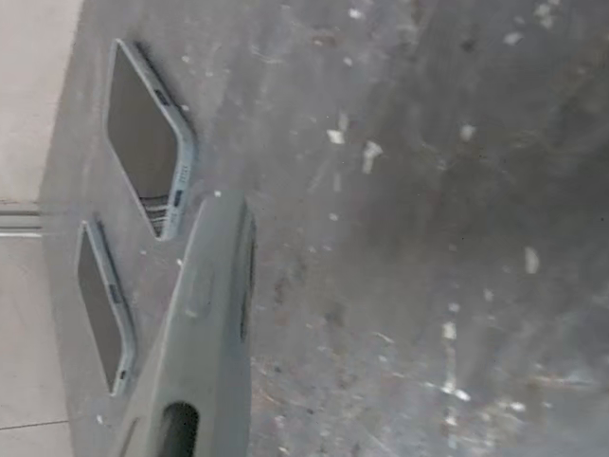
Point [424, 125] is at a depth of 236 mm.
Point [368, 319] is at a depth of 256 mm.
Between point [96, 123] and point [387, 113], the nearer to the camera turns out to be point [387, 113].
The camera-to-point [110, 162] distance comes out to 547 mm.
